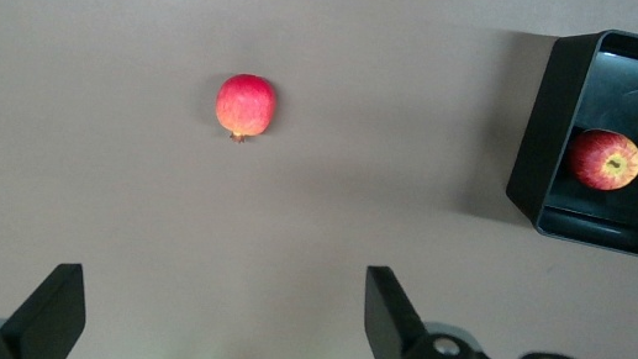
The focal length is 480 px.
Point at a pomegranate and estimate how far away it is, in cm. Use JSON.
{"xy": [247, 105], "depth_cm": 58.7}
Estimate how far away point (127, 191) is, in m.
0.69
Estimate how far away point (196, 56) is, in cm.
65.1
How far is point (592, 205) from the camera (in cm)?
64.1
